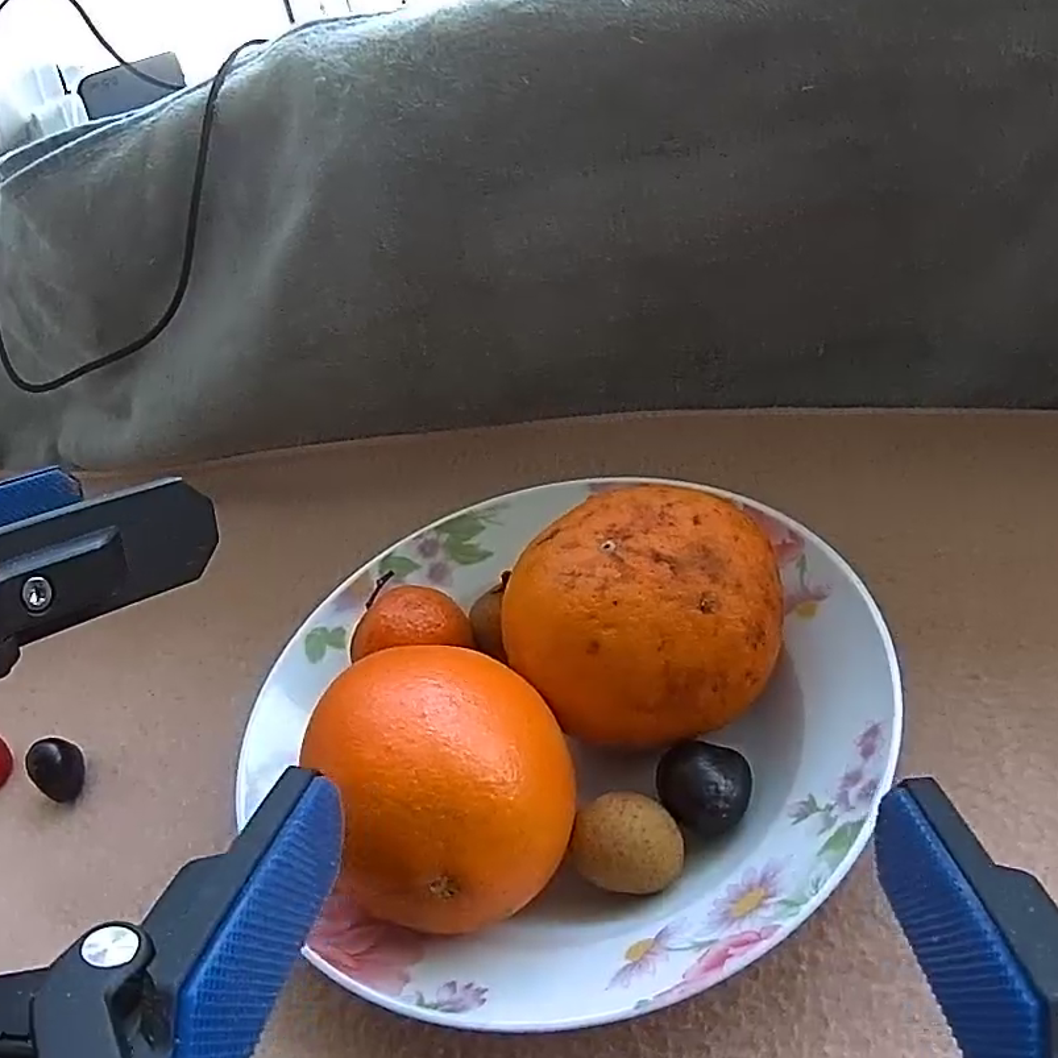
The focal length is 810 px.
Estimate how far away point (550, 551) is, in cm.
20.3
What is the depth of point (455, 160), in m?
0.25
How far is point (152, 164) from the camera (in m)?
0.28
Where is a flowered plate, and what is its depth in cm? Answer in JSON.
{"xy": [585, 958], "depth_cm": 16.1}
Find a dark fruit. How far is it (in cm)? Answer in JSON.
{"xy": [702, 780], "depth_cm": 18.7}
